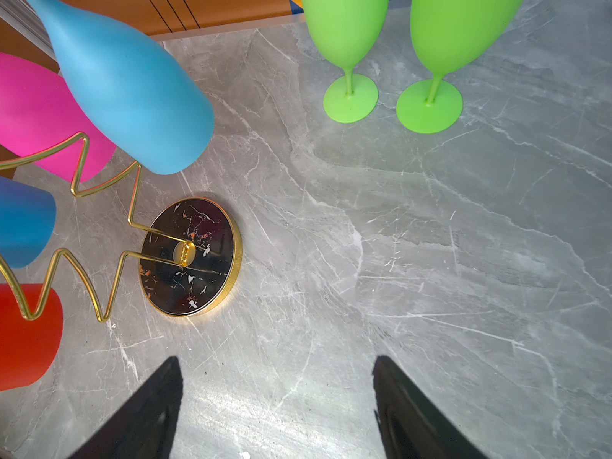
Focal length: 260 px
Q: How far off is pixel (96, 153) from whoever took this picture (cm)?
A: 22.9
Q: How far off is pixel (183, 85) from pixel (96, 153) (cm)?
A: 12.4
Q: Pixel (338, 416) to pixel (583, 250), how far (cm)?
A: 28.4
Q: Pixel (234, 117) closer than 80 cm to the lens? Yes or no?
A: Yes
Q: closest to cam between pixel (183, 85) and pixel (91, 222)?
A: pixel (183, 85)
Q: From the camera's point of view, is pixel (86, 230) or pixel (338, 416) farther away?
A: pixel (86, 230)
